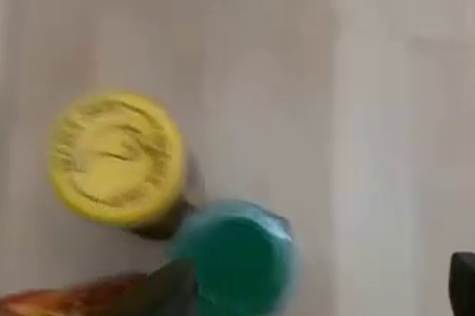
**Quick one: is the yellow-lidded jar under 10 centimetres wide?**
yes

